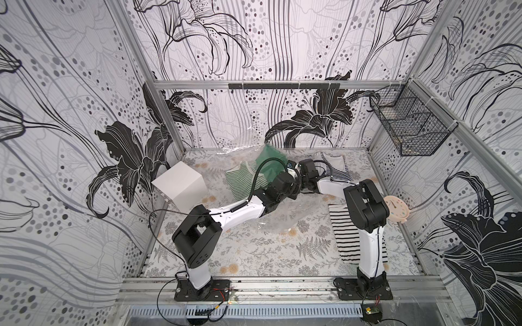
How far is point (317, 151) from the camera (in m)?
1.216
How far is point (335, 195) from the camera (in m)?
0.686
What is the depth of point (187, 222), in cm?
48.6
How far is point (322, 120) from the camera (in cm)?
113.2
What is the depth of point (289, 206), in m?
0.987
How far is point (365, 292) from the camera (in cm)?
66.3
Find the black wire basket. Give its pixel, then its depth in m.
(415, 119), 0.910 m
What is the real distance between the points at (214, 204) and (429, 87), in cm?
108.6
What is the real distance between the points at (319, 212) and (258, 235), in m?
0.309
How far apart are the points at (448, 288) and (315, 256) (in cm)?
48.8
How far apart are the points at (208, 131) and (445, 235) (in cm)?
120.3
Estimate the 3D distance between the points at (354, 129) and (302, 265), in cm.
81.2
